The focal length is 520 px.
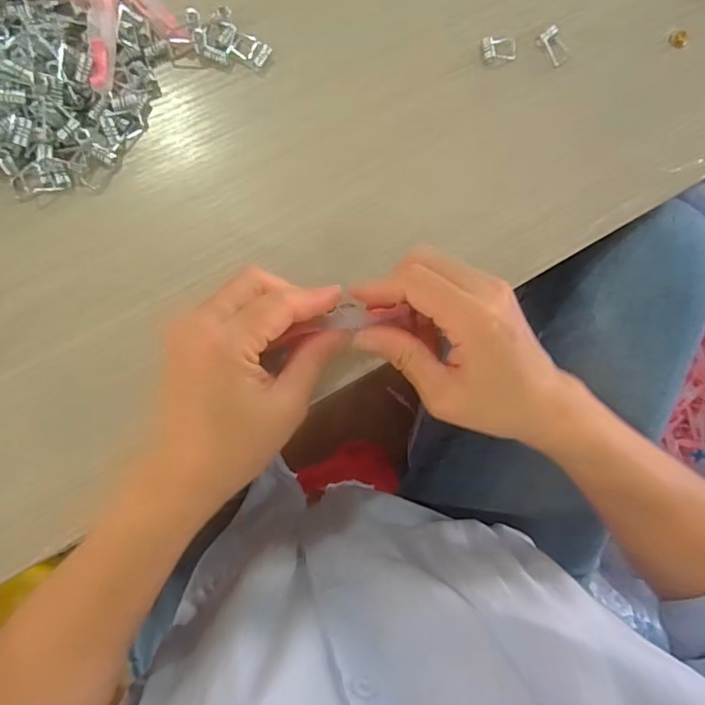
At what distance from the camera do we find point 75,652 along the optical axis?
236 mm

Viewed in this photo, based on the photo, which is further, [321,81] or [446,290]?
[321,81]

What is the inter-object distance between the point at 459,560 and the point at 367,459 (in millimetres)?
747

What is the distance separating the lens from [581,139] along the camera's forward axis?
13.31 inches

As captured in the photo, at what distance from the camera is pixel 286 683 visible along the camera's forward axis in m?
0.23

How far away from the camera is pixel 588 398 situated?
0.902 feet

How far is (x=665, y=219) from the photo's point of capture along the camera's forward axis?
339mm

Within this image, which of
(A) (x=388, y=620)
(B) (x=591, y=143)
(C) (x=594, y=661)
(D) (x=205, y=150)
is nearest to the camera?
(C) (x=594, y=661)

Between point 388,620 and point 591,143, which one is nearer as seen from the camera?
point 388,620

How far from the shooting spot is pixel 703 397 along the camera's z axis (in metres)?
0.85

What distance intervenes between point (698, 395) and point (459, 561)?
0.74 m

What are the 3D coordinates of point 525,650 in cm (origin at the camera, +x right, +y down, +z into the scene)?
(7.3, 12.6, 22.0)

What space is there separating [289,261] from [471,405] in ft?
0.44

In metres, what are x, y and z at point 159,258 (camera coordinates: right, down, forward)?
(-0.111, -0.054, 0.300)

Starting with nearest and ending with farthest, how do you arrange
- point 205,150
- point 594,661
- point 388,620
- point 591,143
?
point 594,661, point 388,620, point 205,150, point 591,143

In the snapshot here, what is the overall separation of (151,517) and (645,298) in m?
0.32

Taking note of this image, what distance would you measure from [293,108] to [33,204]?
159mm

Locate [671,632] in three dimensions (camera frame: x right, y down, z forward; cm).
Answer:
(18.5, 16.3, 30.3)

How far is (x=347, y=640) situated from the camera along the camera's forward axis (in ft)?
0.86

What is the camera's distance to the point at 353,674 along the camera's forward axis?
24.5 cm

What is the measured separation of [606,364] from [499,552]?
14.2 cm

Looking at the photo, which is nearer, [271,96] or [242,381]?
[242,381]

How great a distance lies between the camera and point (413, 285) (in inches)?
9.94
